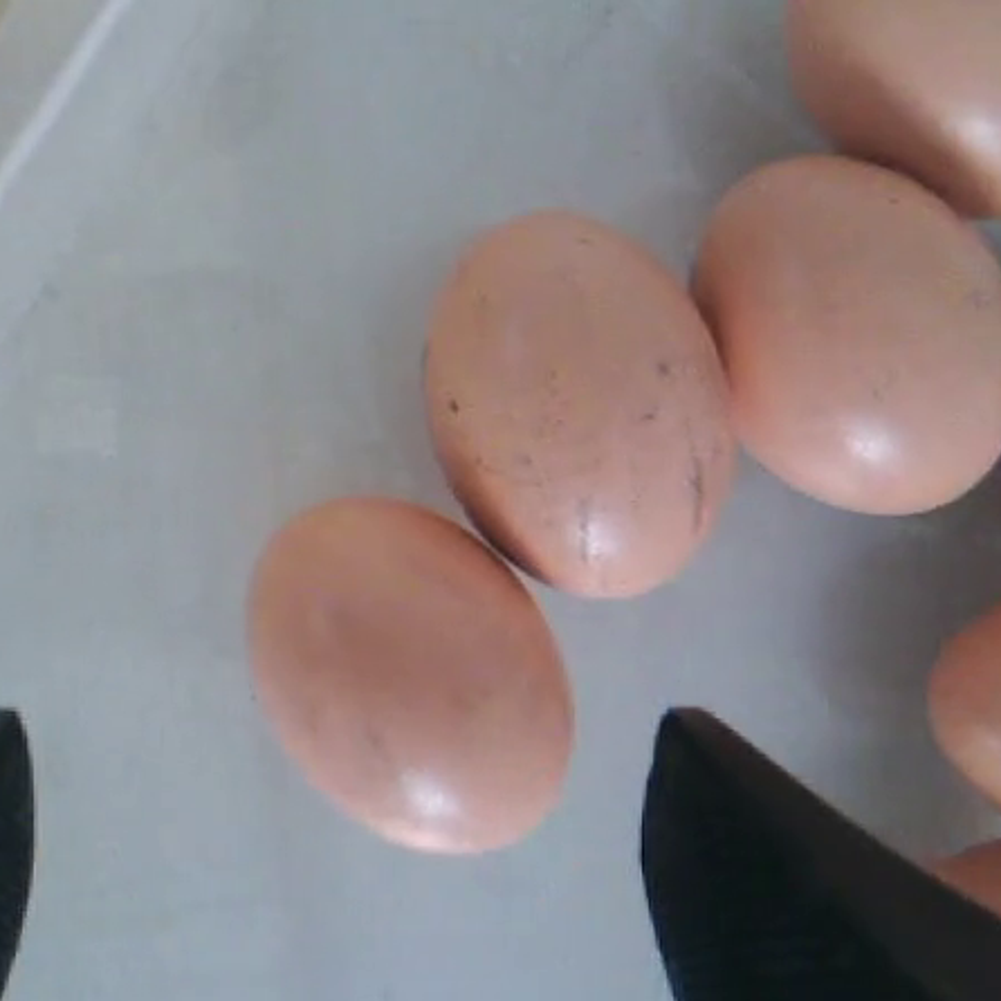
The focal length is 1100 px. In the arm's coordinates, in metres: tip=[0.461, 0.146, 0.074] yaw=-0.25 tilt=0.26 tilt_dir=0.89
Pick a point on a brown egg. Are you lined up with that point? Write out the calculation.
Brown egg: pixel (409, 672)
Going straight down, the gripper lands at: (322, 703)
Gap right in the image ≈ 0.012 m
Gap up in the image ≈ 0.005 m
Image right, in the arm's axes = (cos(yaw), sin(yaw)) = (cos(-0.25), sin(-0.25)) = (0.969, -0.247)
Image up, in the arm's axes = (-sin(yaw), cos(yaw)) = (0.247, 0.969)
Move = gap right × image right + gap up × image up = 0.012 × (0.969, -0.247) + 0.005 × (0.247, 0.969) = (0.013, 0.002) m
New position = tip + move = (0.461, 0.146) + (0.013, 0.002) = (0.474, 0.148) m
Length of the move = √(0.013² + 0.002²) = 0.013 m
Lined up (within 0.02 m)? 0.013 < 0.02, so yes
